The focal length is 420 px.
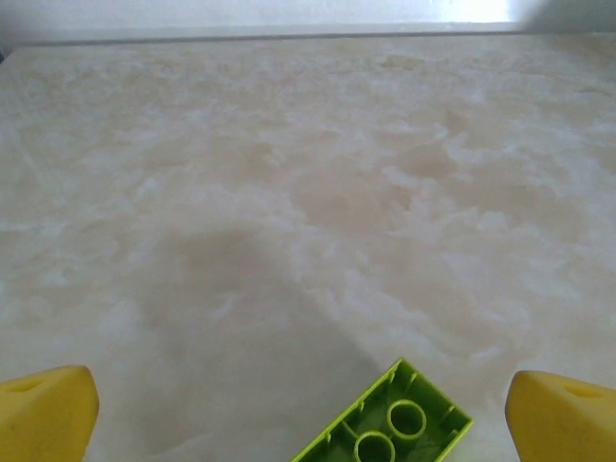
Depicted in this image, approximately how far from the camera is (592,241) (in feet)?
0.744

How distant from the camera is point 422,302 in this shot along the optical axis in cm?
19.8

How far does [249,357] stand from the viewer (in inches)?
7.01

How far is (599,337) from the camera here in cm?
18.6

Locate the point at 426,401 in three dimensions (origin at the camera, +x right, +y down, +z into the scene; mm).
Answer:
(43, 61, 149)

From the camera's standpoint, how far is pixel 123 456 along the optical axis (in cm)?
15.0

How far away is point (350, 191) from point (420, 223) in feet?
0.150

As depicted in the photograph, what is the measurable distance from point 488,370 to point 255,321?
10.3 centimetres

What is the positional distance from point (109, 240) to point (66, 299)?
4.0cm

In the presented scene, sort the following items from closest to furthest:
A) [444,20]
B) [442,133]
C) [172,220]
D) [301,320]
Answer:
[301,320] < [172,220] < [442,133] < [444,20]

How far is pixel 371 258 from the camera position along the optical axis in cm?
21.7

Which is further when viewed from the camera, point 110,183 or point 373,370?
point 110,183

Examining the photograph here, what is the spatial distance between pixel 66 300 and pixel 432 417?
0.173m

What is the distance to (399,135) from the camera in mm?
295

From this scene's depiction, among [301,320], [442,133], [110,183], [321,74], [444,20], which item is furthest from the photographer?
[444,20]

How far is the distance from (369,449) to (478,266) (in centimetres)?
11.4

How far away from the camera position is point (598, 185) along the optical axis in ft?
0.849

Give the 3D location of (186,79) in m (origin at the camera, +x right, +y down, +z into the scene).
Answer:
(-0.103, -0.128, 0.352)

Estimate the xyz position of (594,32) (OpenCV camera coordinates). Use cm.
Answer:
(29.8, -20.6, 44.0)

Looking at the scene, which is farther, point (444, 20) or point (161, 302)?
point (444, 20)

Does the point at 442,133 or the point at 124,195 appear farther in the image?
the point at 442,133

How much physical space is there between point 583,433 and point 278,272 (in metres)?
0.153

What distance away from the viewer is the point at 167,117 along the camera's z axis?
311 mm
